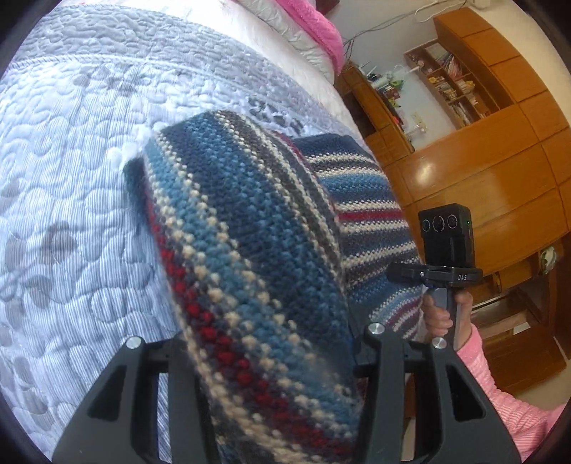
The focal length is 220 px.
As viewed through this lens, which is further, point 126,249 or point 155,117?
point 155,117

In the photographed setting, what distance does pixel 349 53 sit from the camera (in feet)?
4.98

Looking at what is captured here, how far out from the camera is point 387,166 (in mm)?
1586

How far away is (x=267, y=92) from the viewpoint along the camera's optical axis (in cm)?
27.5

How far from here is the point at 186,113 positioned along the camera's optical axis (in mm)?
165

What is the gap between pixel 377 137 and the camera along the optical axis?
1.63 metres

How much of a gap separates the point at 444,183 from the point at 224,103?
66.72 inches

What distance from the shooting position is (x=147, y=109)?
0.439ft

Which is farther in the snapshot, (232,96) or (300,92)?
(300,92)

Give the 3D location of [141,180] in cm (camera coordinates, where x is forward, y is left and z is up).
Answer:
(11.1, 8.9, 3.4)

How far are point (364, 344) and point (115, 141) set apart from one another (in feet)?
0.61

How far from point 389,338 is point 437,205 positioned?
1.70m

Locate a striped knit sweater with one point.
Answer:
(249, 257)

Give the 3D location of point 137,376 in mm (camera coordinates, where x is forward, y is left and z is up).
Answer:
(46, 46, -44)

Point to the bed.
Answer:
[71, 178]

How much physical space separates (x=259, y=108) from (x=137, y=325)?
267mm

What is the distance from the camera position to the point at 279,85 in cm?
32.1

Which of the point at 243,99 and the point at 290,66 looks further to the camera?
the point at 290,66

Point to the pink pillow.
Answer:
[306,21]

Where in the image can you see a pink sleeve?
[500,392]

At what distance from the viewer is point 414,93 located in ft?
5.86
